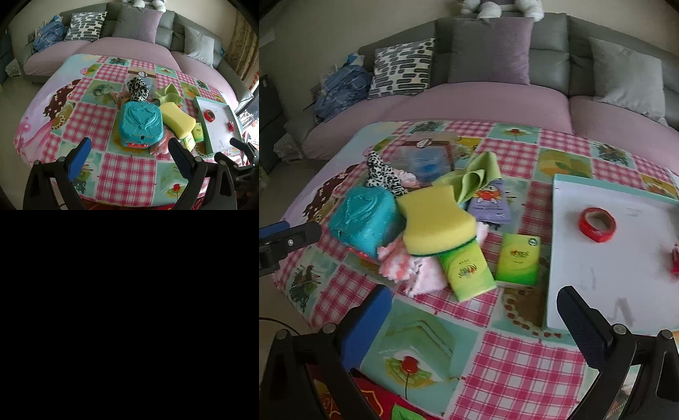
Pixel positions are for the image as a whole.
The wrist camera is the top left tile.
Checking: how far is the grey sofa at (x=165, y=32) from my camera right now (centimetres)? Approx. 75 centimetres.
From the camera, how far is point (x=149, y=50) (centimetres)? Approx. 62 centimetres.
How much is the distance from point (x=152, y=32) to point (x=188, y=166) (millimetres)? Approx. 989 millimetres.
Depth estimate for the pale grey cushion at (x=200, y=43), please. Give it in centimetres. Approx. 63 centimetres.
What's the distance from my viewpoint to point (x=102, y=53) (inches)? Approx. 20 inches.
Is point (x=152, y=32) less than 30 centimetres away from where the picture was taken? No.
